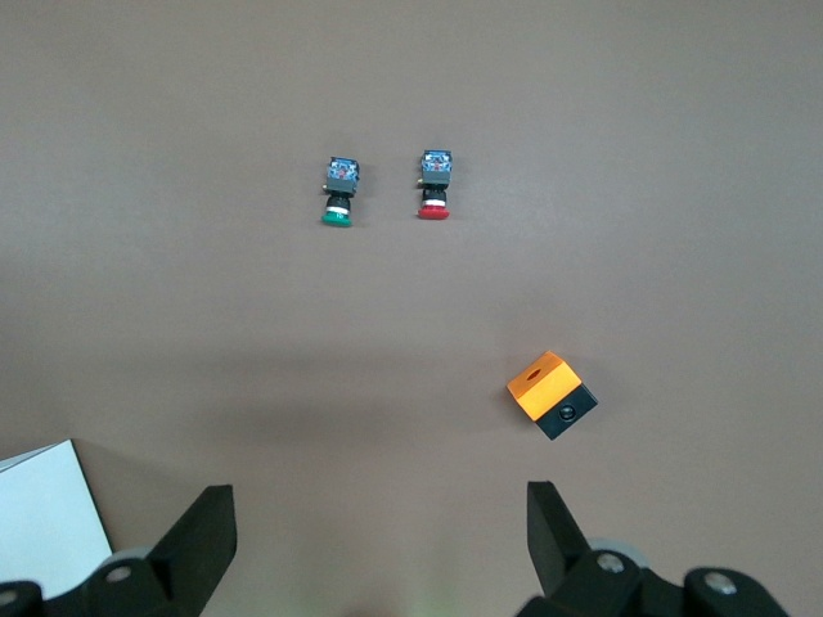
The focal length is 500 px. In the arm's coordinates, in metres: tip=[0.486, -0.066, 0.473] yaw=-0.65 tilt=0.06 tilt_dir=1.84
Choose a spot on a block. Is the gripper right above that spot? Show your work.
Block: pixel (549, 391)
Where the gripper would land: (420, 326)
Error right in the picture ≈ 0.150 m
Error up in the picture ≈ -0.067 m
Picture right, in the arm's axes = (cos(yaw), sin(yaw)) = (cos(-0.65), sin(-0.65)) = (0.796, -0.605)
Picture up, in the arm's axes = (-sin(yaw), cos(yaw)) = (0.605, 0.796)
Move = error right * picture right + error up * picture up = 0.150 * (0.796, -0.605) + (-0.067) * (0.605, 0.796) = (0.079, -0.144) m
Target = tip + move = (0.486, -0.066) + (0.079, -0.144) = (0.565, -0.210) m
Distance to move = sqrt(0.079^2 + (-0.144)^2) = 0.164 m
Lined up (within 0.02 m)? 0.164 >= 0.02, so no
